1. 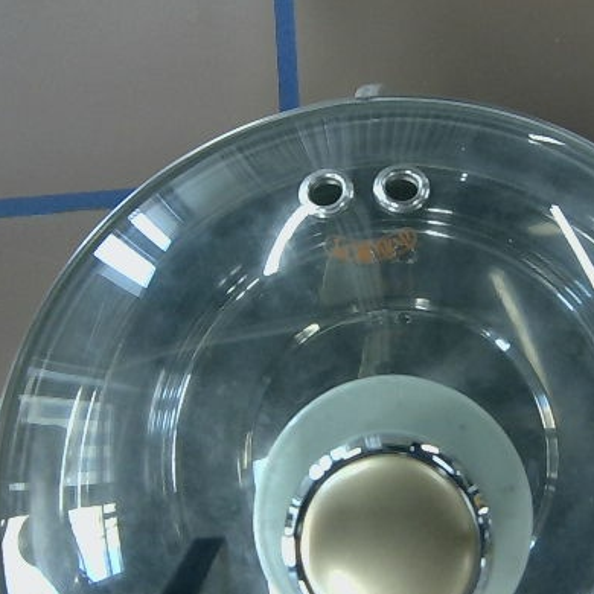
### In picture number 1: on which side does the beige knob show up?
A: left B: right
B: right

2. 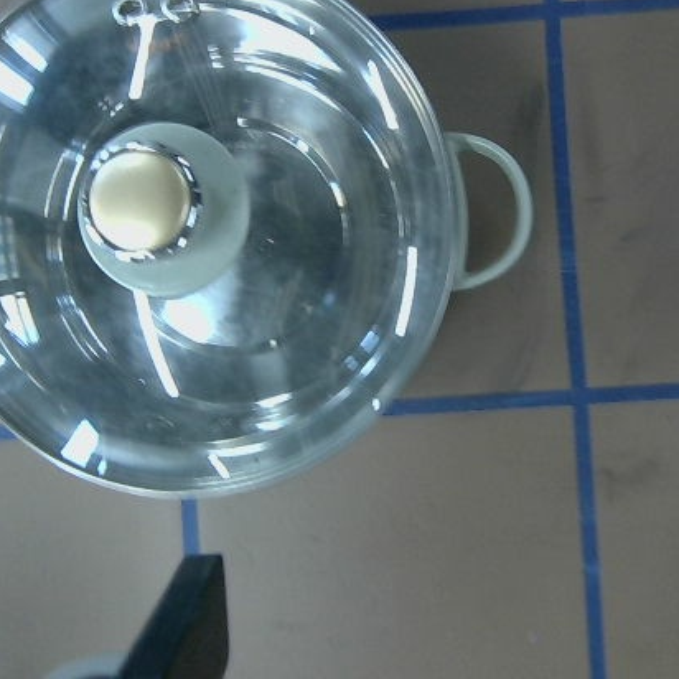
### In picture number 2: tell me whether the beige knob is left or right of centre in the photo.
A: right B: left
B: left

